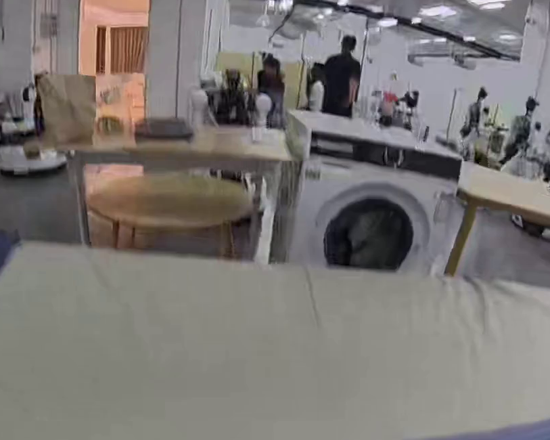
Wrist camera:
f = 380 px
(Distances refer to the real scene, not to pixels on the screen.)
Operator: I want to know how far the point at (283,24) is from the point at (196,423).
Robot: ~814.8 centimeters
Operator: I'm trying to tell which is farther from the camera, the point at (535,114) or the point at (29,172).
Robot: the point at (535,114)
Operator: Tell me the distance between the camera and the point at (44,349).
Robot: ~51.3 centimeters
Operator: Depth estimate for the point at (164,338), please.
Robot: ~60.4 centimeters
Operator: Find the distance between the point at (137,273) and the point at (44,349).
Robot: ~30.0 centimeters
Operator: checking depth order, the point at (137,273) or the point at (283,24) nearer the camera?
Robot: the point at (137,273)
